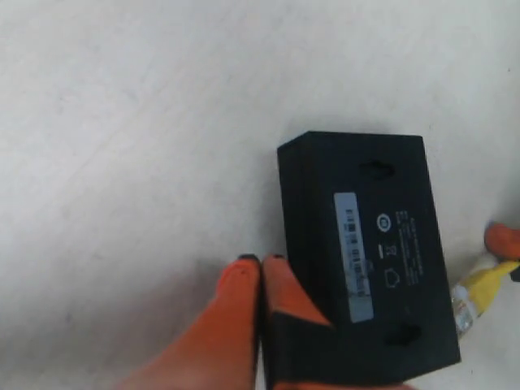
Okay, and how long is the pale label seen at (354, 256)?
37 mm
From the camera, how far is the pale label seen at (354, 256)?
119 mm
